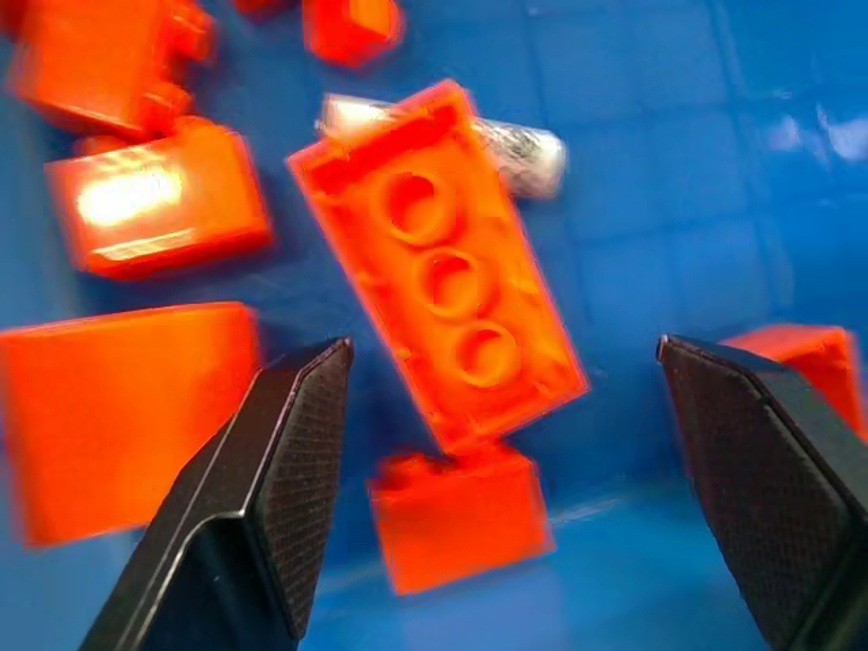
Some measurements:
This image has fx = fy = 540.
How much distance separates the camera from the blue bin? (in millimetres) 141 mm
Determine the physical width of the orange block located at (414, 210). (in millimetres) 32 mm
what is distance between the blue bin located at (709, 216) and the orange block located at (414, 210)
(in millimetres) 86 mm
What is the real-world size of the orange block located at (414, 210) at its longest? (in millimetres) 62 mm
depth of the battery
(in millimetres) 120 mm
